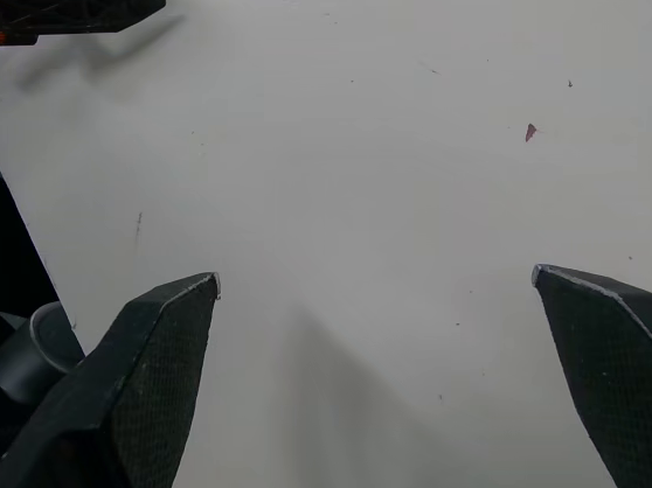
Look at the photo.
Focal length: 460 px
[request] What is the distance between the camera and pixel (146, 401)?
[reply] Close to 6.7 centimetres.
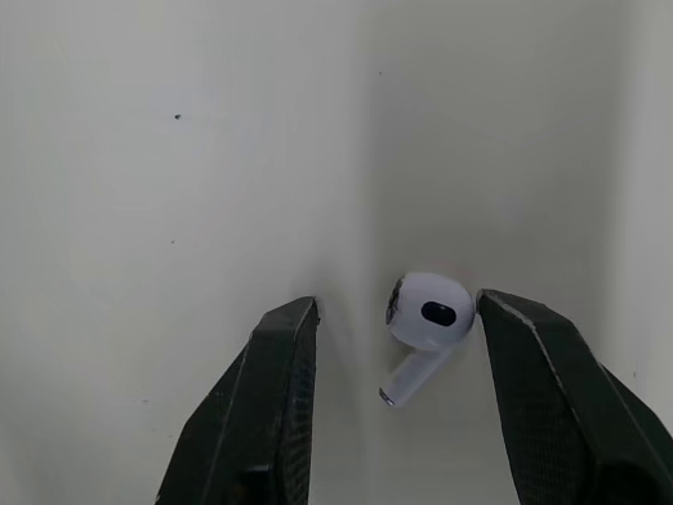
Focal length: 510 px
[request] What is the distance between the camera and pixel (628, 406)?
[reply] Close to 6.1 centimetres.
